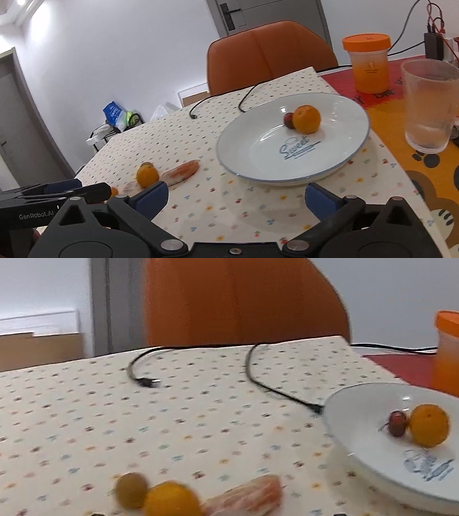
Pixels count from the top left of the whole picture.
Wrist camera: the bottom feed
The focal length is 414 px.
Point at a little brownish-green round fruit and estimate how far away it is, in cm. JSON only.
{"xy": [131, 490], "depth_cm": 28.5}
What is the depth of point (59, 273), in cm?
152.5
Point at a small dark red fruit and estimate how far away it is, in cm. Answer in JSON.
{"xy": [396, 422], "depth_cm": 38.0}
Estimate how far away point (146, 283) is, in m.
0.626
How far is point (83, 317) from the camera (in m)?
1.647
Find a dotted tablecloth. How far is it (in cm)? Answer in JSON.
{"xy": [3, 441], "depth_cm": 36.0}
